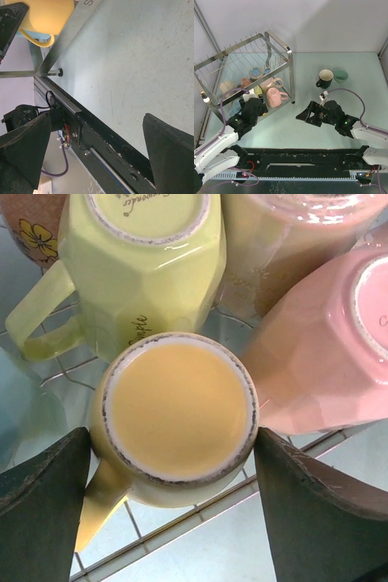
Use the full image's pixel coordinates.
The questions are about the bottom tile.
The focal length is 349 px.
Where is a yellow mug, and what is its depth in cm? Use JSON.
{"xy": [177, 408], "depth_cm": 11.4}
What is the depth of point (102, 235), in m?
0.12
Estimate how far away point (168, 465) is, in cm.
10.7
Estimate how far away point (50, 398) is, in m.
0.19
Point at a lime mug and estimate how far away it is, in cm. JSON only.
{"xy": [146, 266], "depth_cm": 12.6}
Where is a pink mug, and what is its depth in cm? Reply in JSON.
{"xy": [359, 338], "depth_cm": 12.6}
